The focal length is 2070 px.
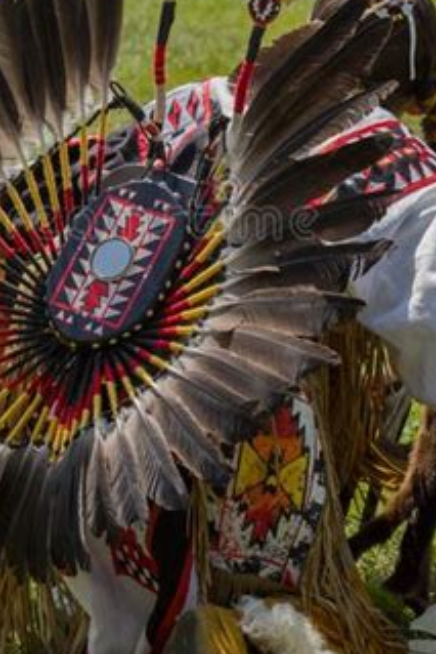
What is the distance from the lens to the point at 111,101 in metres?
3.37

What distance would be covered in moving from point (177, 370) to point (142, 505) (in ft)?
0.68

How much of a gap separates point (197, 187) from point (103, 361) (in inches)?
11.7

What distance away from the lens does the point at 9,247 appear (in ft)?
10.7

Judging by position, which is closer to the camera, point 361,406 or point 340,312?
point 340,312

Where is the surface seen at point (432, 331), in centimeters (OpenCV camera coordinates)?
(31, 1, 302)

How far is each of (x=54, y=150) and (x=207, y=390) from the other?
626mm

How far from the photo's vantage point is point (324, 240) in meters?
2.90

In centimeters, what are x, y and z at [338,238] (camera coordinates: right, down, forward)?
(17, -12, 290)

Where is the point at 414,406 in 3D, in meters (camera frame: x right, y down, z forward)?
(0.44, 0.18, 4.72)

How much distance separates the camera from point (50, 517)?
9.81ft

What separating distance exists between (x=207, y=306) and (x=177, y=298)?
0.21 ft

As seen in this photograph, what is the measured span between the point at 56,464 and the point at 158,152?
527mm

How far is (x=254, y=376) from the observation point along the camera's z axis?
9.36 feet

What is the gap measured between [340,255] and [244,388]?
227mm

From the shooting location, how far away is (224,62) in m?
8.05

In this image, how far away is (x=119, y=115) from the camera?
15.1 feet

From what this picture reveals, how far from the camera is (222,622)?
3008 millimetres

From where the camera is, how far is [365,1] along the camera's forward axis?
2.98 meters
